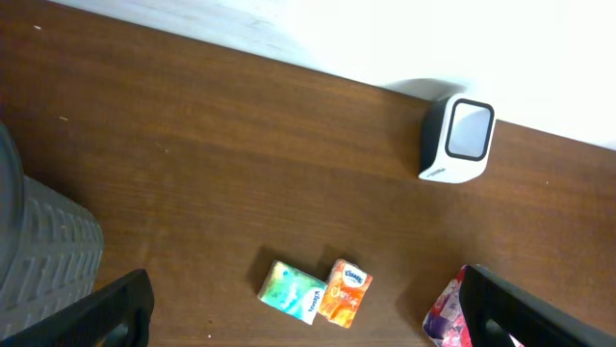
Operator: Euclidean distance, fingertips → the orange tissue pack? Report lengths in cm.
Robot: 34.3 centimetres
Operator: For alignment with the grey bin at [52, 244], is a left correction of the hand required? Answer yes or no.
Robot: Yes
Operator: How far does the arm still need to advance before the fingertips are even with the grey bin? Report lengths in cm.
Robot: 10.6 centimetres
